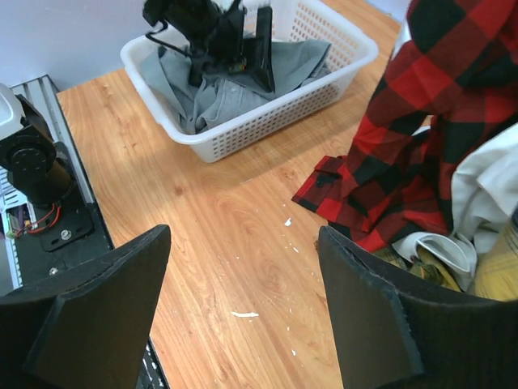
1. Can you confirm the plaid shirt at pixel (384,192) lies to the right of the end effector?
Yes
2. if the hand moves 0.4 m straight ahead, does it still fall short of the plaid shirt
No
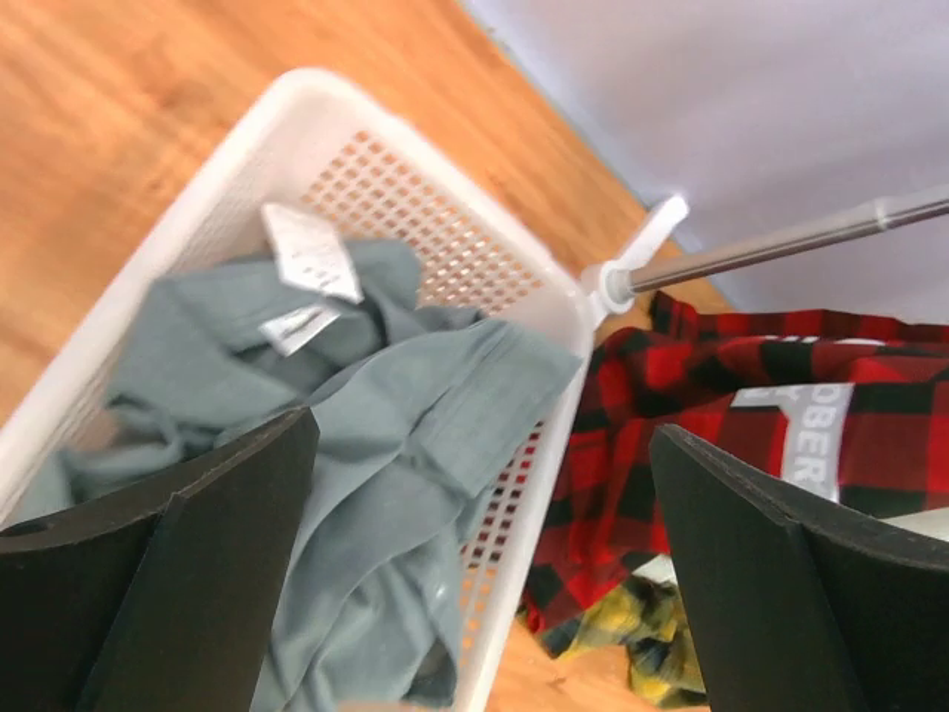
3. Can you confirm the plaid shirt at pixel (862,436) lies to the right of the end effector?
Yes
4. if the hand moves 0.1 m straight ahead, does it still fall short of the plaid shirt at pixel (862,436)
No
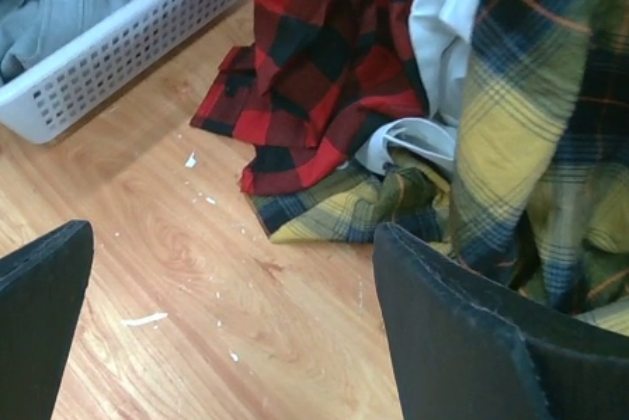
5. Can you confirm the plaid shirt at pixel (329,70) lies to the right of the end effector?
Yes
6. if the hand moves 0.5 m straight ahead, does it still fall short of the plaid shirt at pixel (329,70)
No
